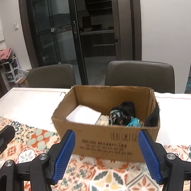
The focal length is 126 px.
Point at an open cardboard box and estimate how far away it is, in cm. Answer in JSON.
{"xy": [108, 141], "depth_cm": 26.5}
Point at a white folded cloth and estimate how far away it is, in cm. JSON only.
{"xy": [84, 115], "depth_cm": 36.7}
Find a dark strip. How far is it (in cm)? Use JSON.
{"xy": [154, 115], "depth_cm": 24.1}
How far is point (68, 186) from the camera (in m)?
0.262
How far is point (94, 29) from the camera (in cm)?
315.5
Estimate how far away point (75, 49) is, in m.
1.490
